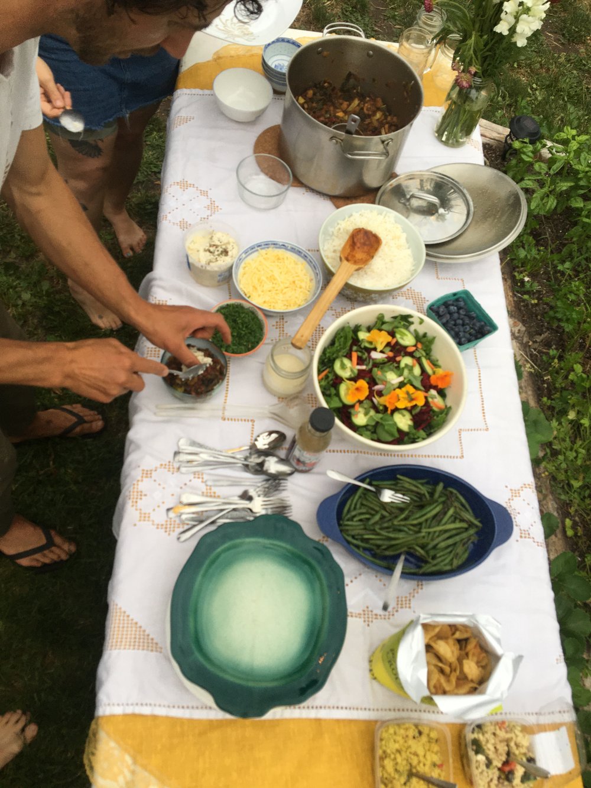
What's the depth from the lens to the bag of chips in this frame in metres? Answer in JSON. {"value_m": 1.04}
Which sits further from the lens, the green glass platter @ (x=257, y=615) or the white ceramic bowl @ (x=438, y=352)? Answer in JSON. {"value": "white ceramic bowl"}
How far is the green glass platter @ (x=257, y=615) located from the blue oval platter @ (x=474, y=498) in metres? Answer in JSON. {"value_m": 0.44}
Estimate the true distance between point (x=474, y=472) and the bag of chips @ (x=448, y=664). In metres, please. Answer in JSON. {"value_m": 0.41}
